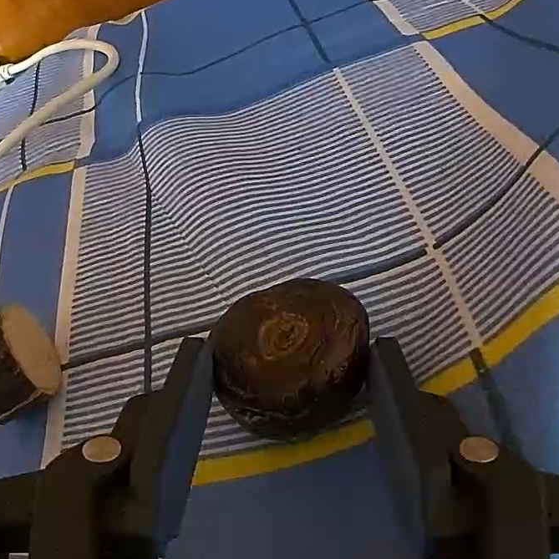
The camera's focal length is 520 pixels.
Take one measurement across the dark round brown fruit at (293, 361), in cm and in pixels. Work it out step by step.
Actual size ~ 3.6 cm
Edges: (285, 281), (301, 430)
Size in the image = sqrt((301 - 285)**2 + (430 - 281)**2) = 150 px
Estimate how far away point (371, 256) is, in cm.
15.1
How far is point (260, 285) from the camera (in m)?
0.157
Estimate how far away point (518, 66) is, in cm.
18.5
